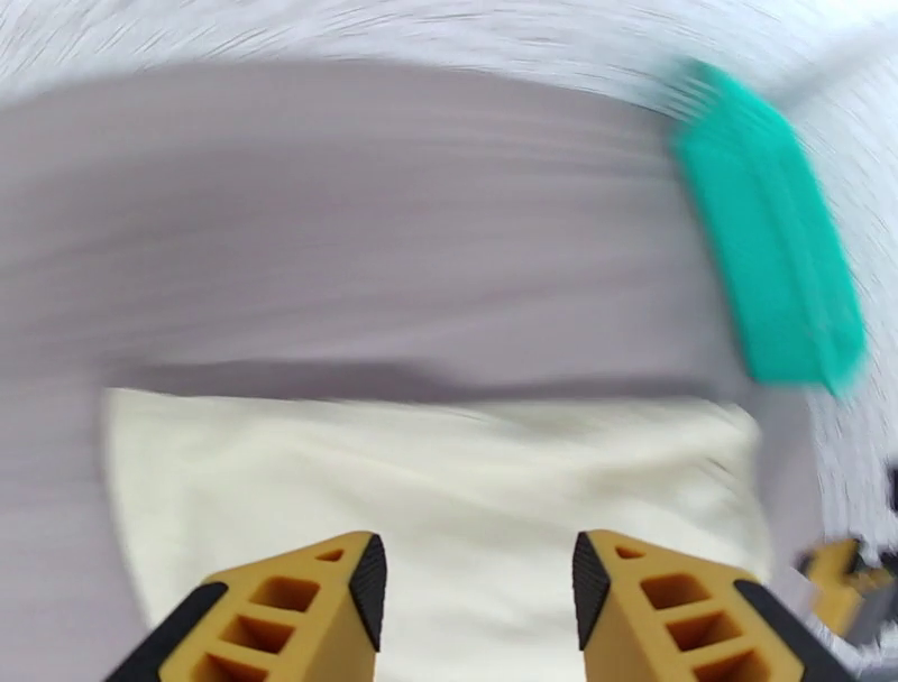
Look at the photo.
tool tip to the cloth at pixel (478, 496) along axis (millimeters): 120
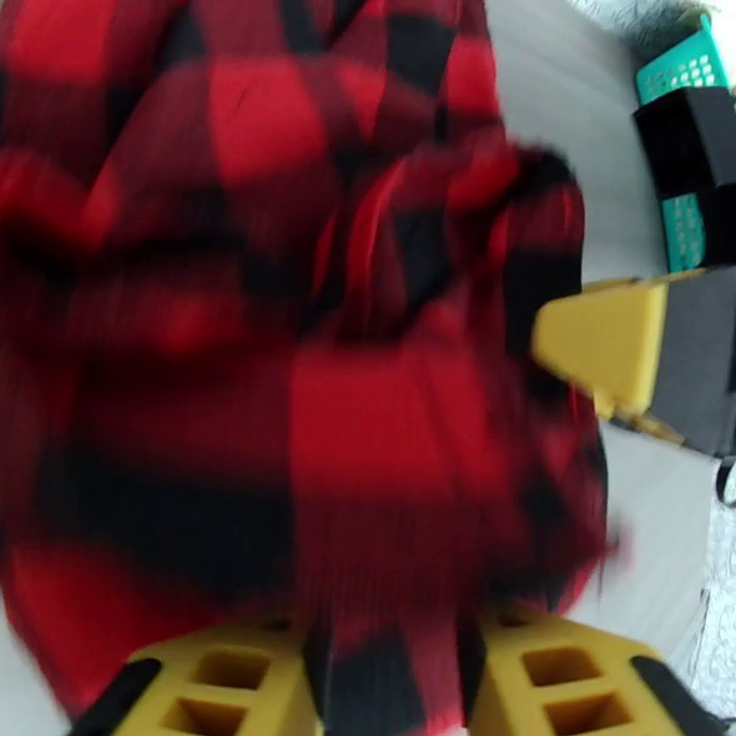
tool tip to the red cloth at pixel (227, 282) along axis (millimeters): 81
